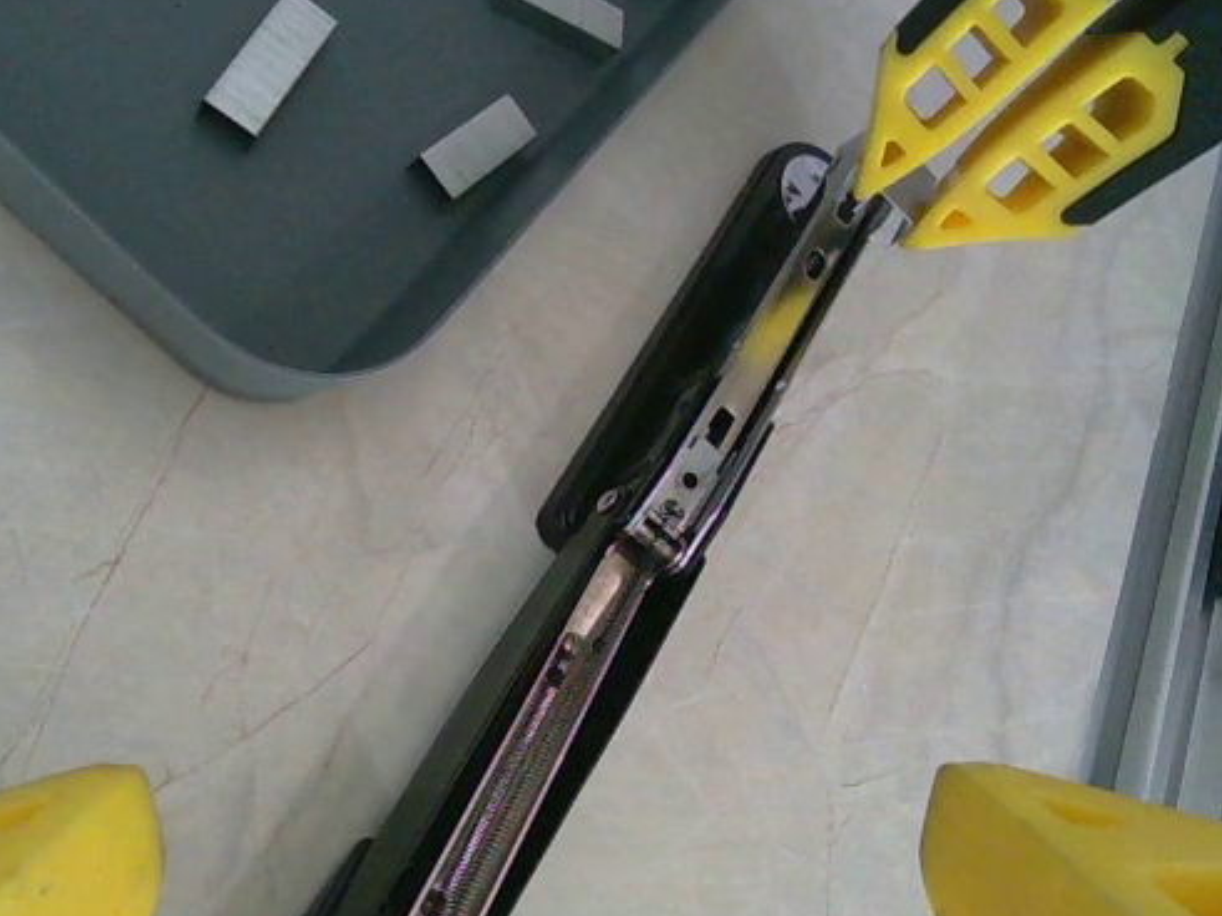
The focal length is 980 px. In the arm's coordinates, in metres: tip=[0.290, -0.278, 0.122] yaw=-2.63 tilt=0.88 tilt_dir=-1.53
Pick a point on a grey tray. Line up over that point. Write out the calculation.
Grey tray: at (46, 3)
Going straight down, the gripper lands at: (269, 788)
Error right in the image ≈ -0.057 m
Error up in the image ≈ 0.146 m
Image right, in the arm's axes = (cos(yaw), sin(yaw)) = (cos(-2.63), sin(-2.63)) = (-0.872, -0.490)
Image up, in the arm's axes = (-sin(yaw), cos(yaw)) = (0.490, -0.872)
Move = error right × image right + error up × image up = -0.057 × (-0.872, -0.490) + 0.146 × (0.490, -0.872) = (0.121, -0.099) m
Target = tip + move = (0.290, -0.278) + (0.121, -0.099) = (0.411, -0.377) m
Length of the move = √(0.121² + (-0.099)²) = 0.156 m
Lined up to begin with (within 0.02 m)? 0.156 ≥ 0.02, so no
